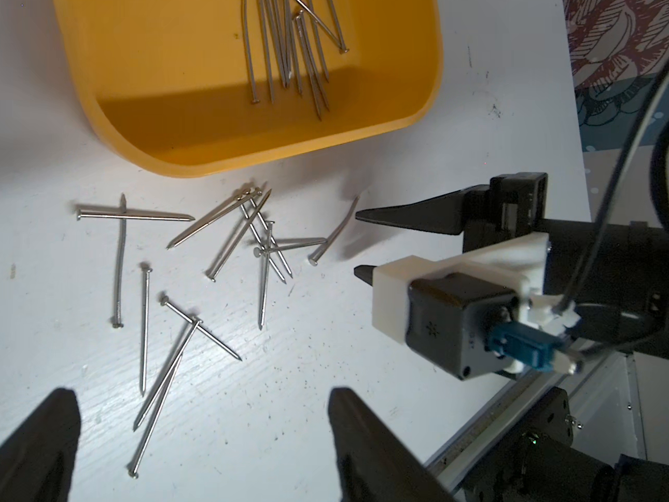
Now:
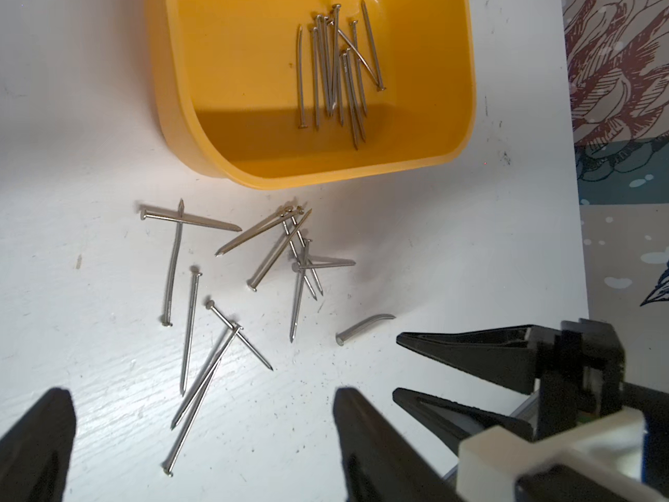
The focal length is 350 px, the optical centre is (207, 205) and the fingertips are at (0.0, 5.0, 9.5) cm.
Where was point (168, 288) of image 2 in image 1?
[116, 289]
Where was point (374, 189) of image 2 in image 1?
[341, 159]
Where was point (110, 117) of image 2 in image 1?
[31, 116]
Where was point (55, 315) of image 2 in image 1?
out of view
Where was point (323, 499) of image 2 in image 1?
[308, 483]
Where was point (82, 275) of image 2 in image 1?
[18, 284]
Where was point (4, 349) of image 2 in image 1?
out of view
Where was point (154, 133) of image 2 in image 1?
[83, 127]
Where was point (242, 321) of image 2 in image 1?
[203, 313]
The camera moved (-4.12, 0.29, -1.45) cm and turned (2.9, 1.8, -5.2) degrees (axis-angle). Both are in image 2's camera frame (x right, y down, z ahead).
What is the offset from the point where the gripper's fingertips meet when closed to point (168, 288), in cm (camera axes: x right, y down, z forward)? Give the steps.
Match in image 1: (116, 289)
Lens distortion: small
Without the rotation = (116, 289) rotated by (-2.9, -1.8, 5.2) degrees = (95, 299)
Shift in x = 95 - 168 = -73 px
Pixels from centre = 95 - 207 = -112 px
Depth = (focal length * move right - pixels from centre * move ahead) / shift = (350 * (-4.12) - (-112) * (-1.45)) / (-73) = (-1442 - 162.4) / (-73) = -1604.4 / (-73) = 22.0 cm
Right of the camera ≈ -2.4 cm
Down from the camera ≈ 4.9 cm
Offset = (right, down, depth) - fingertips = (-2.4, 4.9, 22.0) - (0.0, 5.0, 9.5) = (-2.4, -0.1, 12.5) cm
Would the fingertips close on that exact spot? no
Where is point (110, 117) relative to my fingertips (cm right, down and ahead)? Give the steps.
Match in image 1: (31, 116)
Lens distortion: small
Without the rotation = (31, 116) rotated by (-2.9, -1.8, 5.2) degrees = (27, 117)
Shift in x = 27 - 110 = -83 px
Pixels from centre = 27 - 207 = -180 px
Depth = (focal length * move right - pixels from centre * move ahead) / shift = (350 * (-4.12) - (-180) * (-1.45)) / (-83) = (-1442 - 261) / (-83) = -1703 / (-83) = 20.5 cm
Right of the camera ≈ -5.6 cm
Down from the camera ≈ -4.8 cm
Offset = (right, down, depth) - fingertips = (-5.6, -4.8, 20.5) - (0.0, 5.0, 9.5) = (-5.6, -9.8, 11.0) cm
Would the fingertips close on that exact spot? no
